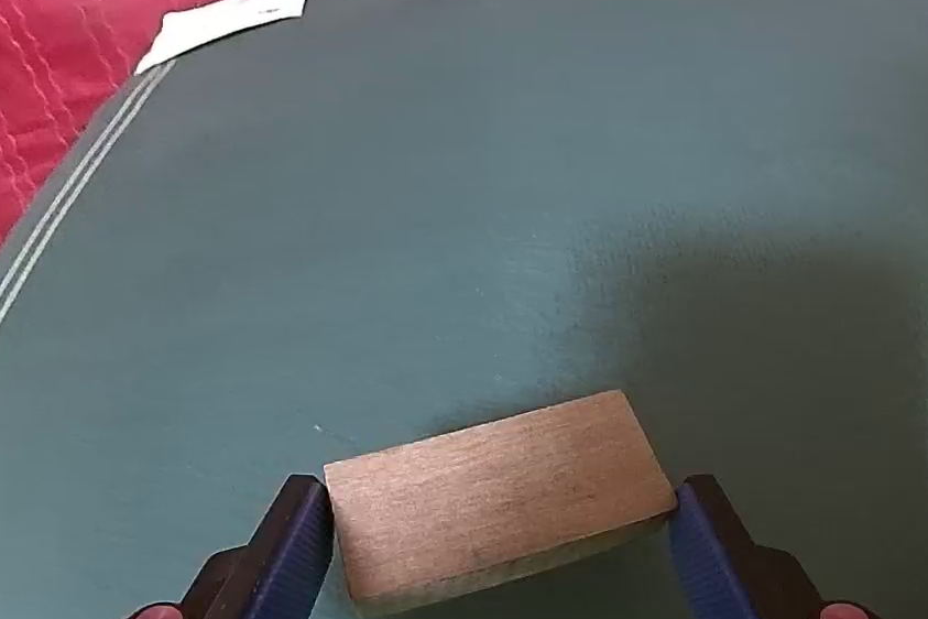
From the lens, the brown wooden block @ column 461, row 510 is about 11 centimeters away.
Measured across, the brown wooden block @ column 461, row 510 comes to 3 centimeters.
